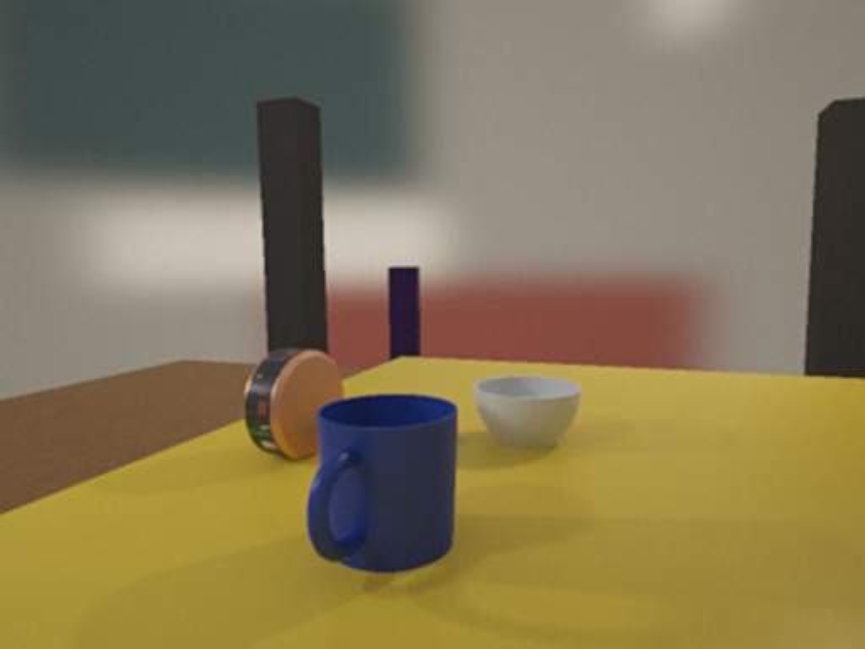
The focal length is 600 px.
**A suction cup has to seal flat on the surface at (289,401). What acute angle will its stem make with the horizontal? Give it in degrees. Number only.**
1

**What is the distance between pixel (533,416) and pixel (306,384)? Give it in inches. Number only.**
6.9

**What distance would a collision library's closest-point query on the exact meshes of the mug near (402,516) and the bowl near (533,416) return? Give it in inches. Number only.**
4.9

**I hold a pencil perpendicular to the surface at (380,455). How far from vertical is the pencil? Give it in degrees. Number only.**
88

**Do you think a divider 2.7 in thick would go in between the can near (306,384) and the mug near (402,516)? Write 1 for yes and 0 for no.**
1

